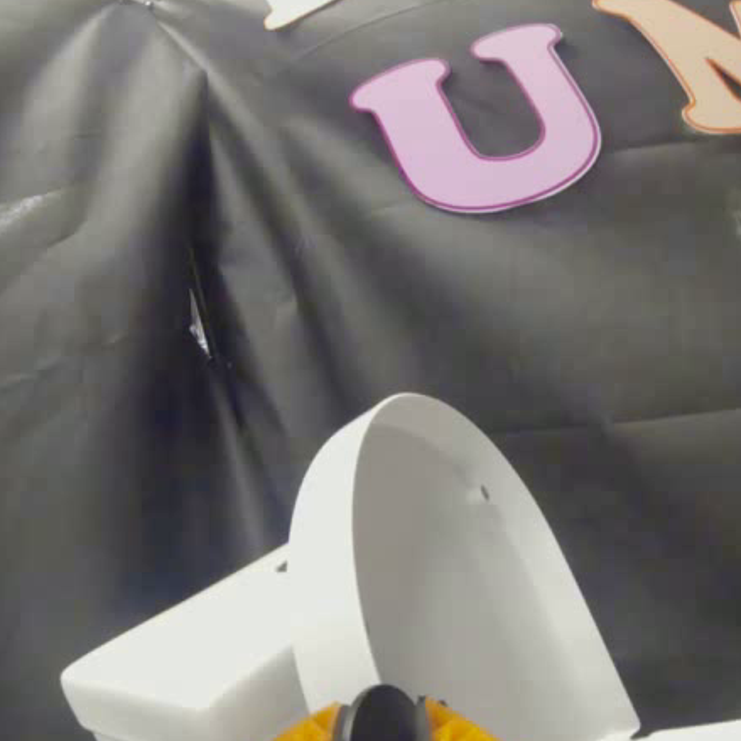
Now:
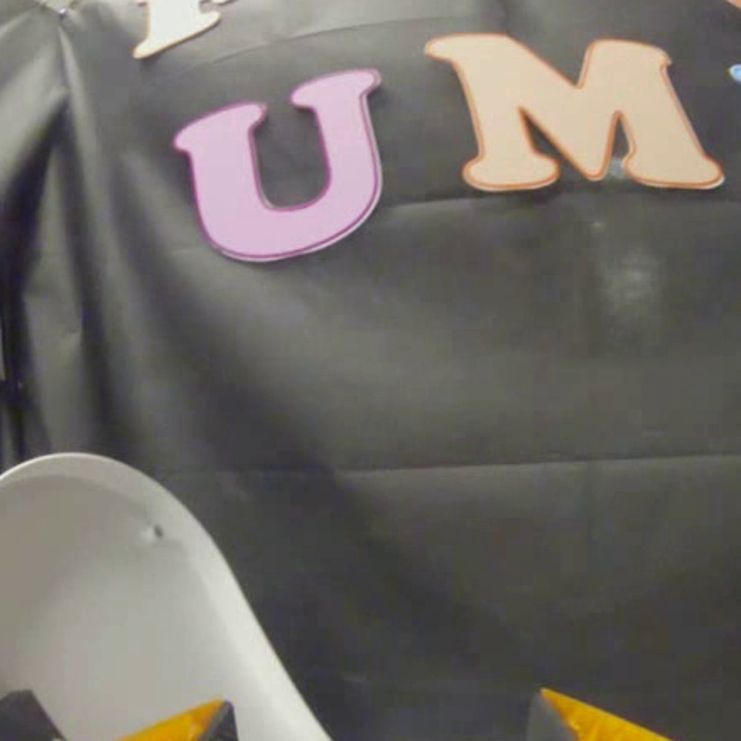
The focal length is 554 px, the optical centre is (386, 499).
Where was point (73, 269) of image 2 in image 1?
[269, 236]
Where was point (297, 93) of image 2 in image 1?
[478, 47]
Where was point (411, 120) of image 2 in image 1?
[603, 70]
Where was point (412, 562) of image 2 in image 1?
[694, 517]
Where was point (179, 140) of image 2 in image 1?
[357, 99]
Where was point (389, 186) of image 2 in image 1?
[606, 132]
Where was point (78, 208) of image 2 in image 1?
[256, 176]
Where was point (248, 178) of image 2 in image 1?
[451, 130]
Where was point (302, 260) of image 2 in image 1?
[533, 209]
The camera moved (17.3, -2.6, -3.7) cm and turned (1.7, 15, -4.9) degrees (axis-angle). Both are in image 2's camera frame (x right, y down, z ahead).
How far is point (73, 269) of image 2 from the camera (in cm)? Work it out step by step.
Match in image 1: (269, 236)
Lens distortion: too large to triangulate
Depth by eye ≈ 68.2 cm
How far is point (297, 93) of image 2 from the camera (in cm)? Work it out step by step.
Match in image 1: (478, 47)
Lens distortion: too large to triangulate
Depth by eye ≈ 59.4 cm
